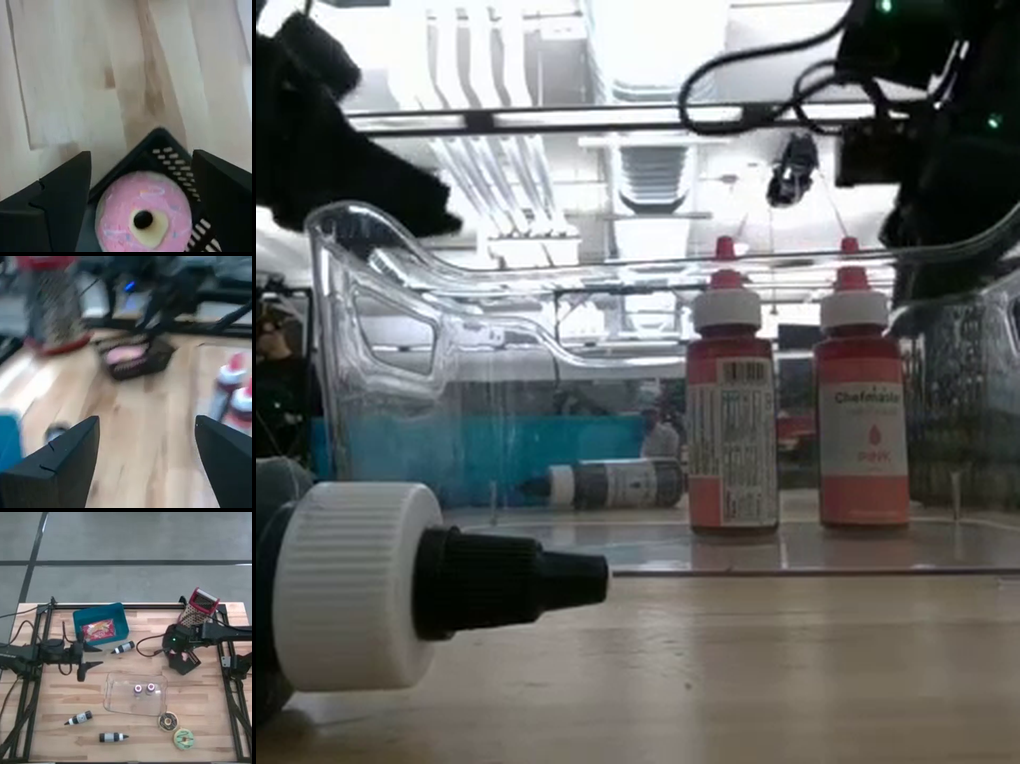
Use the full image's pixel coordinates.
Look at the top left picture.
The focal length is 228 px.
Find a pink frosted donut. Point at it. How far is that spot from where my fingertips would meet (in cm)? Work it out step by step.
Where the fingertips would meet: at (147, 162), depth ≈ 10.9 cm
Pink frosted donut: at (141, 214), depth ≈ 19.5 cm
Forward = object depth - fingertip depth = 19.5 - 10.9 = 8.6 cm
Right of the fingertips ≈ 0.3 cm
Down from the fingertips ≈ 5.9 cm
Straight-line distance = sqrt(forward^2 + right^2 + down^2) = sqrt(8.6^2 + 0.3^2 + 5.9^2) = 10.4 cm
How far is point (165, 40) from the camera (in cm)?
22.7
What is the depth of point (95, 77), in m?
0.216
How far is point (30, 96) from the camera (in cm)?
20.8
